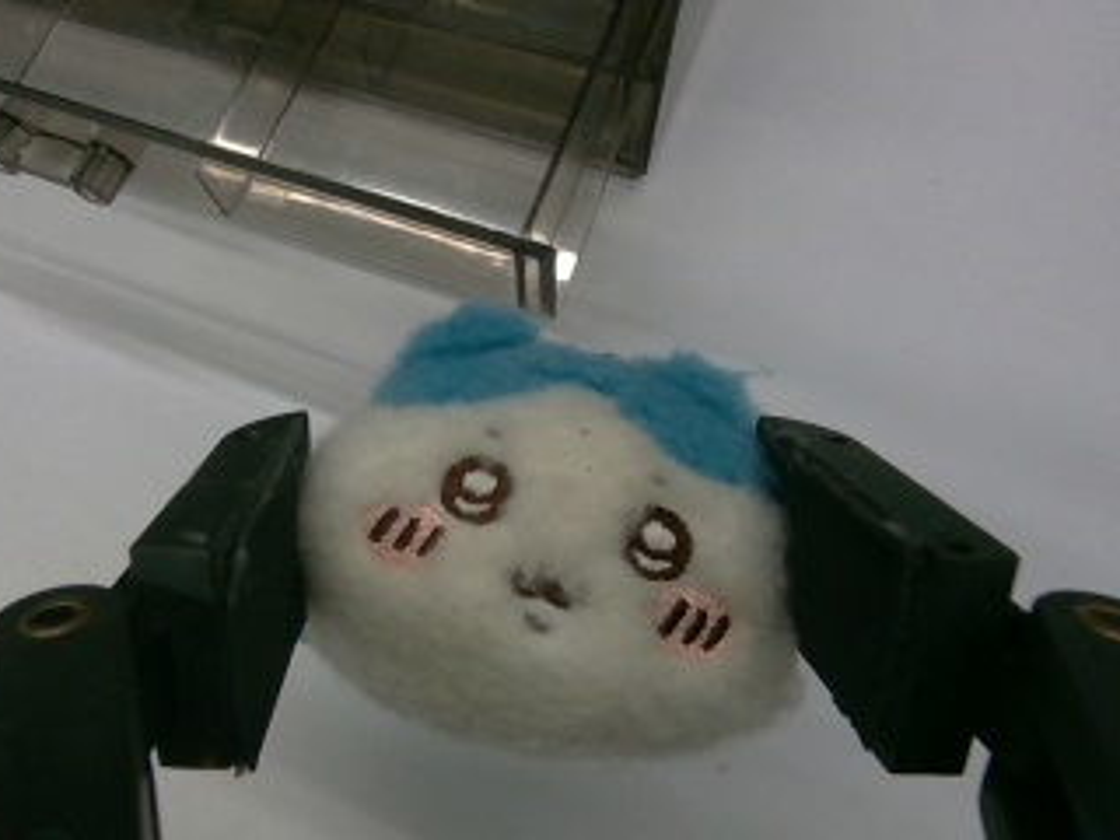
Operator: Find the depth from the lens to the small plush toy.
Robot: 6.9 cm
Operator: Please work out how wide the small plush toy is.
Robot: 4.8 cm
